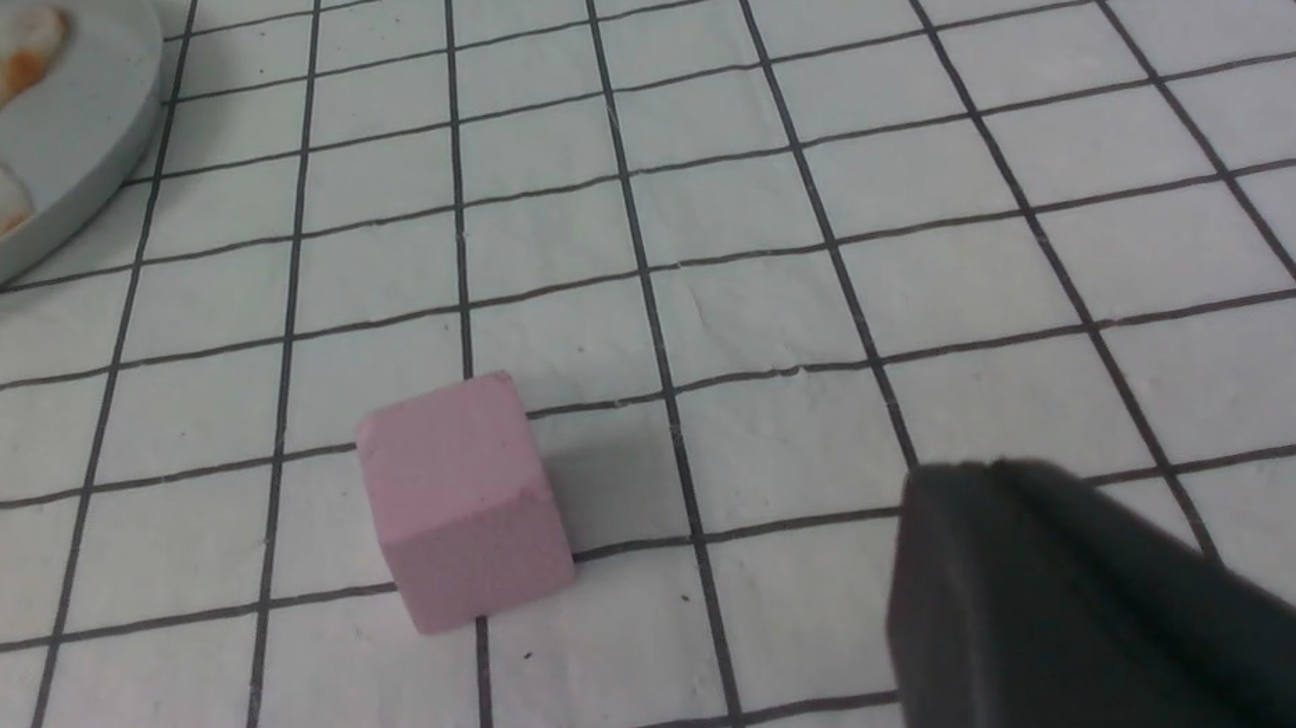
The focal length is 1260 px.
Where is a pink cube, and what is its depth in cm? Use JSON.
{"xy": [468, 524], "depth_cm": 24.3}
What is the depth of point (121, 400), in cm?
33.1
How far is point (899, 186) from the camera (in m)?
0.33
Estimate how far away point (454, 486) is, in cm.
24.6
